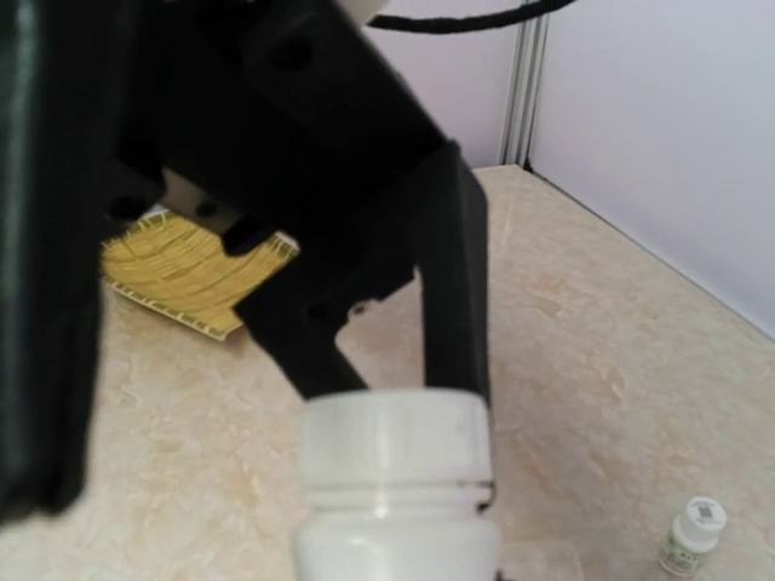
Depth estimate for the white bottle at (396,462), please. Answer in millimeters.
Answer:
I'd estimate 77 millimeters.
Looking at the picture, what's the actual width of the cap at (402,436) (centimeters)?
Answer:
Maybe 1.2 centimeters.
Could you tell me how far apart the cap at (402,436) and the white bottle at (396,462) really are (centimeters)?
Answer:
It's about 0.4 centimeters.
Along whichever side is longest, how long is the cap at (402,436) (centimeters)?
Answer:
Looks like 2.7 centimeters.
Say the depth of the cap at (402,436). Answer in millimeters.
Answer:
I'd estimate 79 millimeters.
